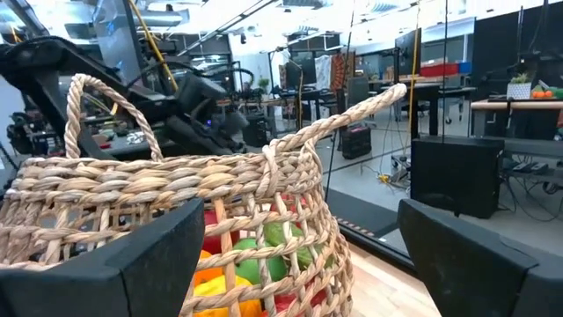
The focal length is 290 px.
The basket at (73, 192), left or right of the fingertips, and how much? [mm] Tell me briefly.
Taken left-right from the claw, the basket at (73, 192) is located 137 millimetres to the left.
After going 30 millimetres forward, am I still short of the basket at (73, 192)?
yes
